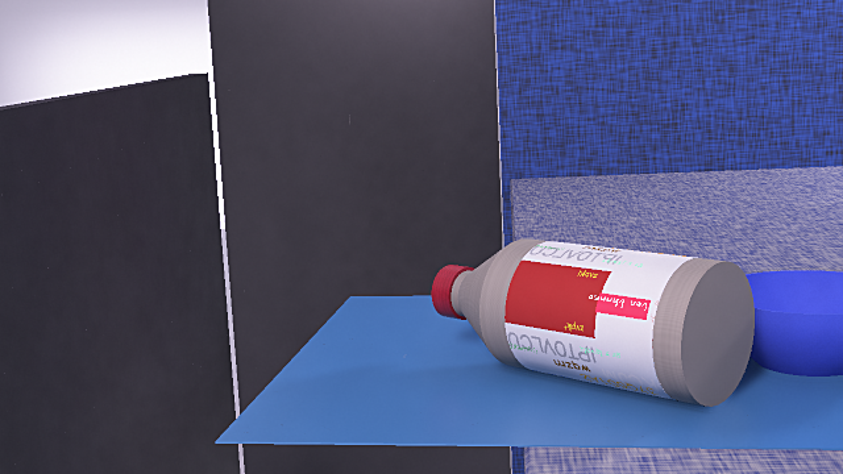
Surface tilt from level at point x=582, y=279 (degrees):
46
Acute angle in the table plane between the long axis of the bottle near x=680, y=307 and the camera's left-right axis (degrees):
43
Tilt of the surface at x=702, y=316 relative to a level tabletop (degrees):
90
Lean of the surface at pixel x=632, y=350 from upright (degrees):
7
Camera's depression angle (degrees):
10
